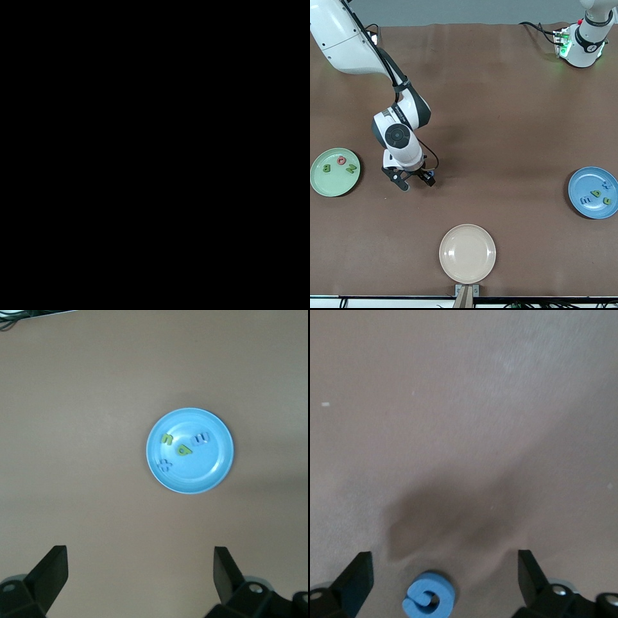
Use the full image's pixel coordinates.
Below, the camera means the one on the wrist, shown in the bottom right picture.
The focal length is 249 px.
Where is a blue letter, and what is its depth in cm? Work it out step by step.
Location: (428, 596)
Opposite edges: (406, 594), (455, 594)
Size in pixels = 455 - 406 = 49 px
Real size ≈ 3.1 cm
Distance from the camera = focal length · real size / size in pixels = 249 · 3.1 / 49 = 15.8 cm
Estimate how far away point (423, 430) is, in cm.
15.3
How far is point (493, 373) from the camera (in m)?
0.148
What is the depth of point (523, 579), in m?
0.133
